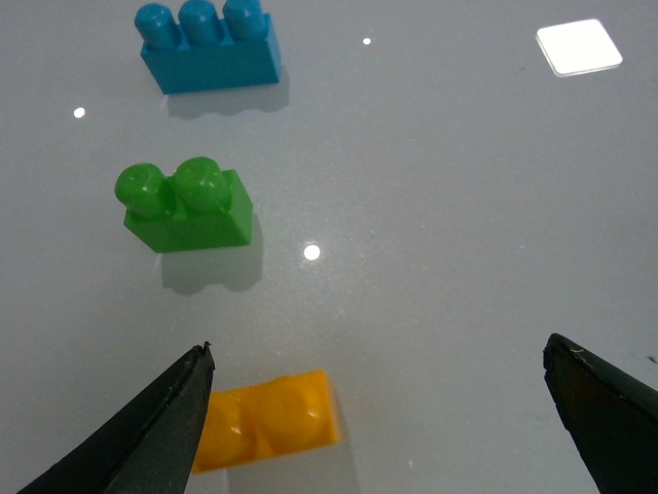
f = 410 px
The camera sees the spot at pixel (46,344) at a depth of 0.25 meters.
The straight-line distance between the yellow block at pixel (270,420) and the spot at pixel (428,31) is 0.32 meters.
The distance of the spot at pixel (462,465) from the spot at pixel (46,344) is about 0.25 meters.
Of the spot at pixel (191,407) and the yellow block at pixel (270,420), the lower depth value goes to the spot at pixel (191,407).
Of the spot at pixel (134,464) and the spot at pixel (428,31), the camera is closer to the spot at pixel (134,464).
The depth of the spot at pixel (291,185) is 0.28 meters.
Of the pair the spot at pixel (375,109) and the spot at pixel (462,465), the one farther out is the spot at pixel (375,109).
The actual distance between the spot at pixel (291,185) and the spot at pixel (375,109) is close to 0.09 meters.
